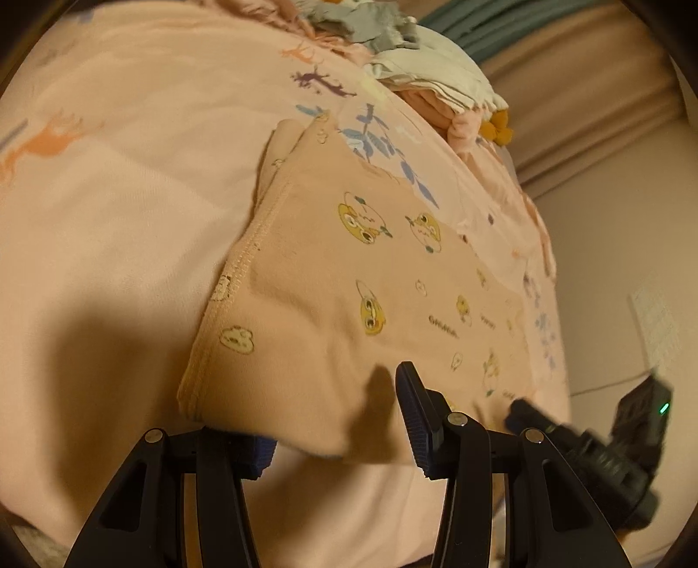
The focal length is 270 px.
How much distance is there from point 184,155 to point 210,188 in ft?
0.100

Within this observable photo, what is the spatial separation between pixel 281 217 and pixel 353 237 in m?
0.048

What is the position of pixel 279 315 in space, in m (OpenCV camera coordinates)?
(-0.027, 0.006, 0.105)

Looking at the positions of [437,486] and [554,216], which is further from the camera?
[554,216]

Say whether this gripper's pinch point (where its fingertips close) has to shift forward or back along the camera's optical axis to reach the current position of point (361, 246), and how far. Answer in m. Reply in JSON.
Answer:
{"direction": "forward", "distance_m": 0.032}

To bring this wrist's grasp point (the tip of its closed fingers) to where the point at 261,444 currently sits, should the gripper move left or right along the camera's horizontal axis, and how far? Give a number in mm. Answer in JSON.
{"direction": "left", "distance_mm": 28}

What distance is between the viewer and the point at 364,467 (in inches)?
4.80

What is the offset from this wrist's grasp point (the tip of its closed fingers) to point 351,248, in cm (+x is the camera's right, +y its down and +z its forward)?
(0.2, -6.4, 2.5)

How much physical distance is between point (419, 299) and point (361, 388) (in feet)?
0.271

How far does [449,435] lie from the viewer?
7.2 centimetres

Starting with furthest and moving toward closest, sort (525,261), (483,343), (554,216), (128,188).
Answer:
(554,216) → (525,261) → (483,343) → (128,188)

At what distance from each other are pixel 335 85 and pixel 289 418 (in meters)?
0.407

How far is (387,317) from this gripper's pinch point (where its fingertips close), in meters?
0.040

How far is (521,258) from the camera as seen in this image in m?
0.559

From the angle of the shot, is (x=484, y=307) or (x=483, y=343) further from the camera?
(x=484, y=307)

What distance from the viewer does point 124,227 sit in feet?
0.285

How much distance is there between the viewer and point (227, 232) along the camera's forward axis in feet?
0.404

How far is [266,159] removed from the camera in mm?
151

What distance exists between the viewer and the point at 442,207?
1.096 ft

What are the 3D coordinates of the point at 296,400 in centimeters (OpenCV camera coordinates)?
(-1.9, 3.8, 9.5)

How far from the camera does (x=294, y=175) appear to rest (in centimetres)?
15.3

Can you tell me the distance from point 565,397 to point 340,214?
2.673 ft

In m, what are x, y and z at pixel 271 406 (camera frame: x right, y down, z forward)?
(-0.027, 0.037, 0.085)

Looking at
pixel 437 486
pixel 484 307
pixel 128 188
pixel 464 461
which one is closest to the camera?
pixel 464 461

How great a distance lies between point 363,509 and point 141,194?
19.7 centimetres

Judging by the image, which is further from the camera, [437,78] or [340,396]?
[437,78]

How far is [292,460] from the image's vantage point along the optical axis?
0.104 m
